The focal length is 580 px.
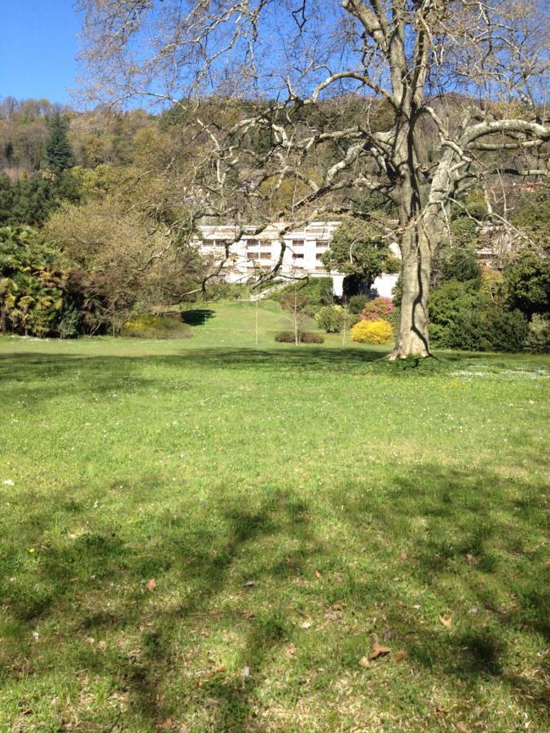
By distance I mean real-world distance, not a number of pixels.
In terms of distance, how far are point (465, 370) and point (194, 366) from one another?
784cm

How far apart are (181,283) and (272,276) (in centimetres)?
2113

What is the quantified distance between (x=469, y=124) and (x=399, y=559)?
1719cm

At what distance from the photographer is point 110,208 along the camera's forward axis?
3750cm

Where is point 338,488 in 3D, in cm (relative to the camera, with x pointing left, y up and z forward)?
(-63, -122, 582)

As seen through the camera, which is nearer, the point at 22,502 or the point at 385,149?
the point at 22,502

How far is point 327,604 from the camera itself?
3.65m

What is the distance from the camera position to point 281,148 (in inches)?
648

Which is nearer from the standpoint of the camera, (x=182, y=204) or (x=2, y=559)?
(x=2, y=559)

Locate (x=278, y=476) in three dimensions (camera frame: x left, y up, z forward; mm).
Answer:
(-34, -1156, 6145)

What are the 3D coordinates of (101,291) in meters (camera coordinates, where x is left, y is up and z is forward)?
(10.22, 4.44, 34.31)

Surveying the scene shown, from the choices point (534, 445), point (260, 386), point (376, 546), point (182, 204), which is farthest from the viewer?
point (182, 204)

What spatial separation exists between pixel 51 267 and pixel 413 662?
32784 millimetres

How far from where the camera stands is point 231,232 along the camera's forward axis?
17.7 meters

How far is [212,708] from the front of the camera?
2.77 m

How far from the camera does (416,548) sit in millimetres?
4434

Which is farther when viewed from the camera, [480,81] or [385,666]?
[480,81]

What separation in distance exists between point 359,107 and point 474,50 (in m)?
4.22

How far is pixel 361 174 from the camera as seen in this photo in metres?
17.1

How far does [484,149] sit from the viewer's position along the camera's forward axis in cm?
1628

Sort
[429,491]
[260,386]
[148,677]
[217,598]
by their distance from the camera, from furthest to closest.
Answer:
[260,386], [429,491], [217,598], [148,677]

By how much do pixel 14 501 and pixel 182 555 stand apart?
1.97 meters

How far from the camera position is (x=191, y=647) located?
3201 millimetres
